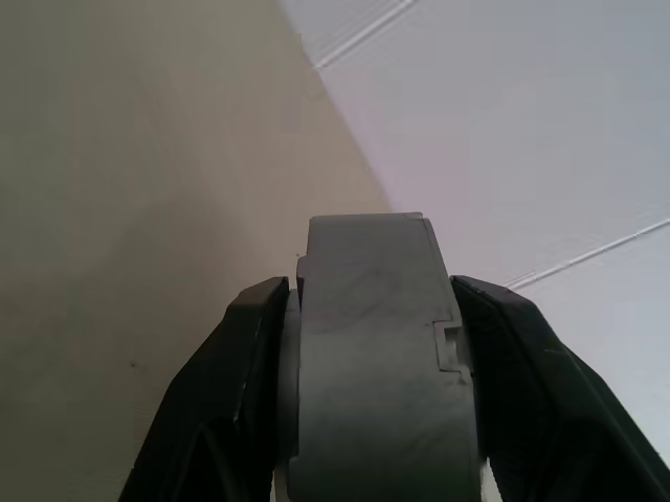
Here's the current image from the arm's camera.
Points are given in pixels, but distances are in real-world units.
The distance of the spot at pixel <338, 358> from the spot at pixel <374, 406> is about 0.4 in.
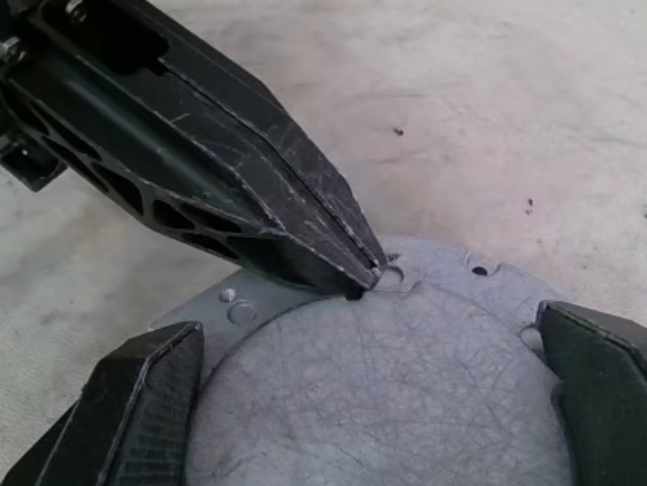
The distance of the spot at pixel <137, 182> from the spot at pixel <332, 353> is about 1.8 in.
